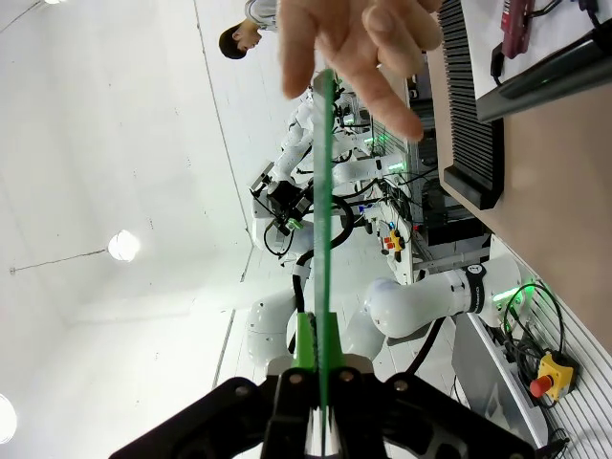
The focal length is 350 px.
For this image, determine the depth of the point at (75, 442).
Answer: 231.1cm
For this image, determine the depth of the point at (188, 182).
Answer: 493.5cm
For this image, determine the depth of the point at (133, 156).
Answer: 465.2cm
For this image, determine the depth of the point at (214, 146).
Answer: 469.6cm
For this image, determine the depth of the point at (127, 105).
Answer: 428.8cm
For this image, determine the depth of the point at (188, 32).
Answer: 387.3cm
